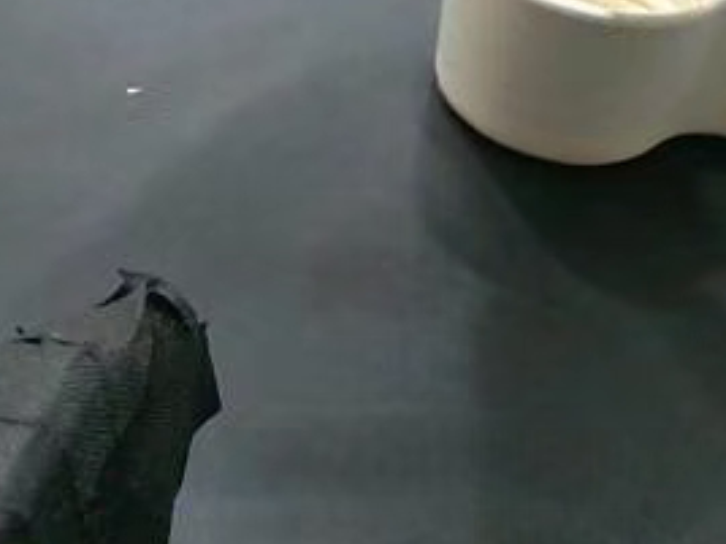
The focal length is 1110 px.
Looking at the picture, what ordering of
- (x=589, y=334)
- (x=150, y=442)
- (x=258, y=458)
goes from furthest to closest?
(x=589, y=334) > (x=258, y=458) > (x=150, y=442)

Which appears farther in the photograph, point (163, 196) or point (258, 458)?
point (163, 196)

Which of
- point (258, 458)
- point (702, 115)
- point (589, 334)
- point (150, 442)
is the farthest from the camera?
point (702, 115)

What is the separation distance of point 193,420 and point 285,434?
0.189 ft

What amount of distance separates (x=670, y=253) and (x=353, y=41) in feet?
0.27

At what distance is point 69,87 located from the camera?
0.688 feet

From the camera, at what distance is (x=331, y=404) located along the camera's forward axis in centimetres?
16.1

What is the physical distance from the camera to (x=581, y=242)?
0.628 ft

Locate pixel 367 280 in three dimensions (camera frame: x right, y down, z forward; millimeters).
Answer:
(1, 1, 180)

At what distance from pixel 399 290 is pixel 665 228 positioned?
0.05 meters

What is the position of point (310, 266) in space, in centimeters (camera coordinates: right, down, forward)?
(-0.8, -0.1, 18.1)

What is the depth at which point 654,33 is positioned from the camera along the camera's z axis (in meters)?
0.18

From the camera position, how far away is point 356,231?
0.19m

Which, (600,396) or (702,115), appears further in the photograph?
(702,115)

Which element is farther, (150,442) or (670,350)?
(670,350)

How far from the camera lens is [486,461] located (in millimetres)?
155

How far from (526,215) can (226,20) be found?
0.261ft

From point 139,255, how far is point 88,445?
0.10 m

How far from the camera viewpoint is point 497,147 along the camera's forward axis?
20.9cm

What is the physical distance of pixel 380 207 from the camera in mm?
193

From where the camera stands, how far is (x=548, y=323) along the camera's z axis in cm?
17.6

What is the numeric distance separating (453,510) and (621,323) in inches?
1.87

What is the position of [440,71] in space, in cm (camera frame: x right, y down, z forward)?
(1.5, -4.0, 21.8)
